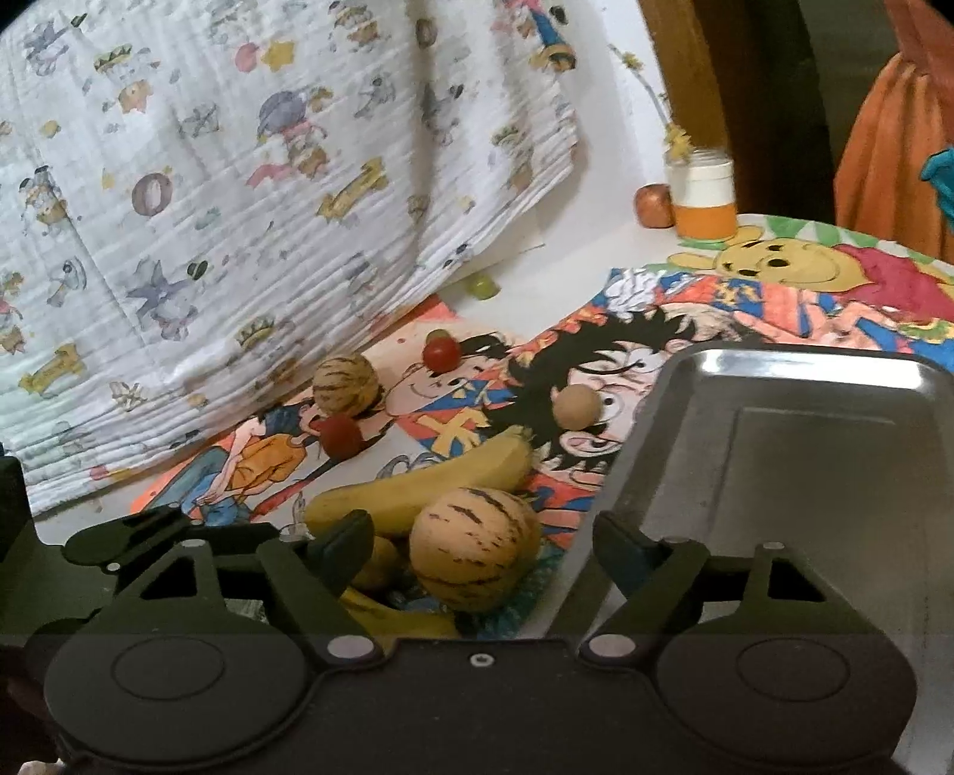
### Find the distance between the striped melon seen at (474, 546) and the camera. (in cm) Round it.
16 centimeters

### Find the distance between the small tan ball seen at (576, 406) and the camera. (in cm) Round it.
25 centimeters

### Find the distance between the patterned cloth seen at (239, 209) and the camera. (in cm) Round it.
29 centimeters

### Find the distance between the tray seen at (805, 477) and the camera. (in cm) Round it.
17 centimeters

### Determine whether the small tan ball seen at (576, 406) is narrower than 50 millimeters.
yes

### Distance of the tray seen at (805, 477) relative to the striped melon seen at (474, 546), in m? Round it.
0.16 meters

